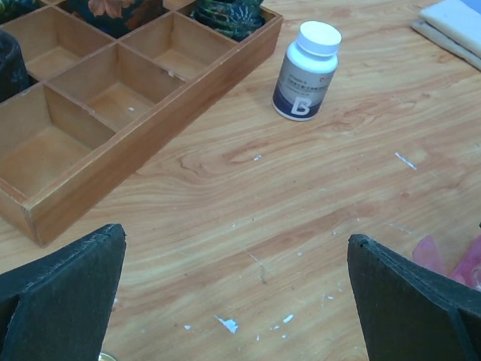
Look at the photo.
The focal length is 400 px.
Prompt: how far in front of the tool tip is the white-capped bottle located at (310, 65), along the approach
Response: 9.4 in.

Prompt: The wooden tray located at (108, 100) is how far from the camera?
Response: 14.7 in.

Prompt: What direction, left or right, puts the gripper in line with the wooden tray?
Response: Left.

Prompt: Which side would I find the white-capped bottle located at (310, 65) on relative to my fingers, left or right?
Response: Right.

